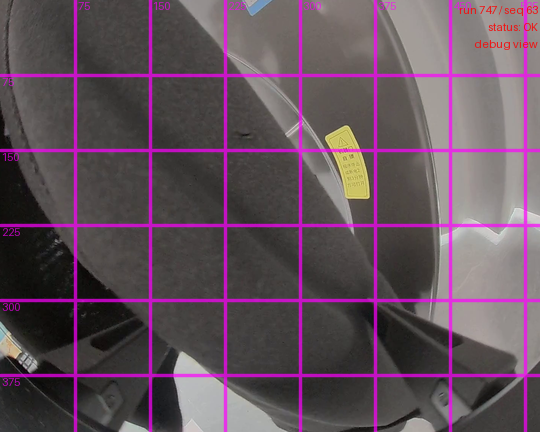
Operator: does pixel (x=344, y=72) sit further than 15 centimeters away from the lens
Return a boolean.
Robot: false
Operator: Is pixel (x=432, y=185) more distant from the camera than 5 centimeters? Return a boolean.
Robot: true
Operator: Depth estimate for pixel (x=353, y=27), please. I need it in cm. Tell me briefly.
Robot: Roughly 7.1 centimeters from the viewpoint.
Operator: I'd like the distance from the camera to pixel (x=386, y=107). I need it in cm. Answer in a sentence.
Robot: I'd say 9.1 centimeters.
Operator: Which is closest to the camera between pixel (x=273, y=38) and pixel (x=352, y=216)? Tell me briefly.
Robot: Pixel (x=273, y=38), by the look of it.
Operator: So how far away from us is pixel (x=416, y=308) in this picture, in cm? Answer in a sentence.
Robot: It's roughly 17.7 centimeters from the lens.
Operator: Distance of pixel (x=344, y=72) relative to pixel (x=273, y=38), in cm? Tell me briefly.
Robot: Around 5.1 centimeters, point to point.
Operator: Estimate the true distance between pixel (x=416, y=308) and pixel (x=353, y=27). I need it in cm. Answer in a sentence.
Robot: I'd say 26.0 centimeters.
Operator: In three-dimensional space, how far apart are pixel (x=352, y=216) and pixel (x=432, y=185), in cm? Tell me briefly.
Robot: roughly 6.6 centimeters
